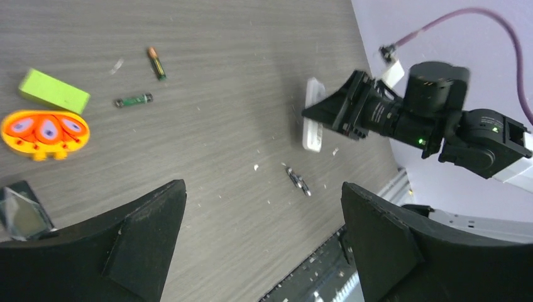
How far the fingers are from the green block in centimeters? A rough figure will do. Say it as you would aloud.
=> twenty-five centimetres
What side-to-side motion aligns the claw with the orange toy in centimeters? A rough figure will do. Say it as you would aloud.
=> left twenty centimetres
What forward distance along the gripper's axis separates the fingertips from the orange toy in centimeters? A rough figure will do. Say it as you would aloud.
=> nine centimetres
